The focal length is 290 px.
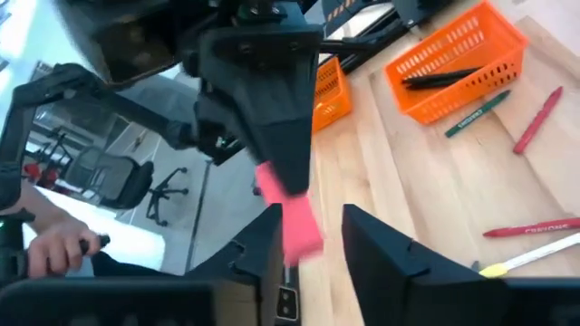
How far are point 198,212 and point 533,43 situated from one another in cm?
250.4

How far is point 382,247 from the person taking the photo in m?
0.072

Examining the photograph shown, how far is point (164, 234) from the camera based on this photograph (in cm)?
284.4

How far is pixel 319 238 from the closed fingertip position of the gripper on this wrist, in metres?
0.031

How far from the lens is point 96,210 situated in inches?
104.30

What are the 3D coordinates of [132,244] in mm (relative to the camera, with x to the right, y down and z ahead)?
(-1290, 663, 2431)

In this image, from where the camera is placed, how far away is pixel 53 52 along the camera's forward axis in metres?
3.556

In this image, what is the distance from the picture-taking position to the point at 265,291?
67mm

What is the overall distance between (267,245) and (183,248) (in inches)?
103.00

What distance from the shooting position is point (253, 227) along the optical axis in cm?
8.3

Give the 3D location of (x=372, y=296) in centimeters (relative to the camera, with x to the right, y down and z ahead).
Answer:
(2.3, 3.6, 7.9)

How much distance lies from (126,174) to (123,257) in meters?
0.940

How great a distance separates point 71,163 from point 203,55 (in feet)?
13.435

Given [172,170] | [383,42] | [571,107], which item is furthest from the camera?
[172,170]

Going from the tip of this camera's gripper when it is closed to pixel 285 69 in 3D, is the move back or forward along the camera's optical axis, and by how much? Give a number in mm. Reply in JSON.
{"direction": "forward", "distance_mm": 36}

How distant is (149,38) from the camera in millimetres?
145

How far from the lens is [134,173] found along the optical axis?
2885mm

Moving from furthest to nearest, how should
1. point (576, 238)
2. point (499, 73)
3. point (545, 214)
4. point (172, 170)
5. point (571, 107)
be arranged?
point (172, 170) > point (499, 73) > point (571, 107) > point (545, 214) > point (576, 238)

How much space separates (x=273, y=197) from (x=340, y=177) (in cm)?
37.3

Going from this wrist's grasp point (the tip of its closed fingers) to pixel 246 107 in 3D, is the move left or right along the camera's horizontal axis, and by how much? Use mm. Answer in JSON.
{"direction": "left", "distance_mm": 29}

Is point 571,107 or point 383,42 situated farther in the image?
point 383,42

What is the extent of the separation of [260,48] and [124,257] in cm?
260.8

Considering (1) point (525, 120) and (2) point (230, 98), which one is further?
(1) point (525, 120)

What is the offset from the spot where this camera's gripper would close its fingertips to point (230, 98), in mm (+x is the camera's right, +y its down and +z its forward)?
(-42, -56, 52)

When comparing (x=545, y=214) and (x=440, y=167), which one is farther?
(x=440, y=167)

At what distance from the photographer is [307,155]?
0.141 meters

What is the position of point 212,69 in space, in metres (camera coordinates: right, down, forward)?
(-0.035, -0.045, 0.135)
